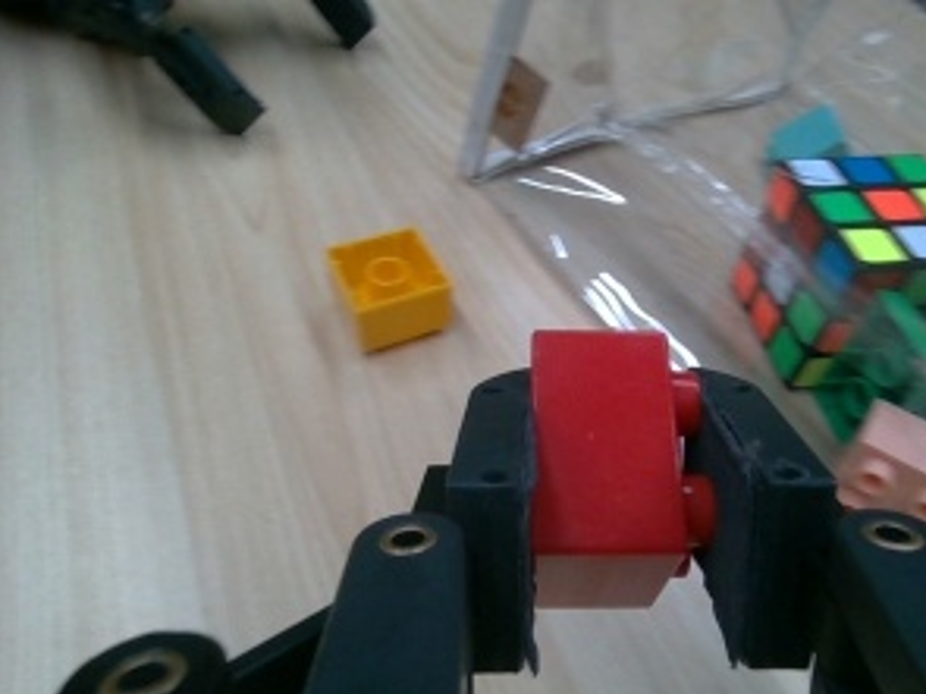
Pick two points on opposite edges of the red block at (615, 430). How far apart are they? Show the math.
True span ≈ 3.9 cm
Edge pixels: (615, 334), (615, 604)
Apparent span = 604 - 334 = 270 px
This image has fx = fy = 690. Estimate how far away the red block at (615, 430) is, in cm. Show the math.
Depth = focal length * true span / apparent span = 690 * 3.9 / 270 = 10.0 cm
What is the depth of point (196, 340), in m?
0.219
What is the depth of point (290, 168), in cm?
28.2
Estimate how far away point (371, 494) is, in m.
0.192
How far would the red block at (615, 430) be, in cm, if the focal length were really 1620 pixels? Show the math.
Depth = focal length * true span / apparent span = 1620 * 3.9 / 270 = 23.4 cm
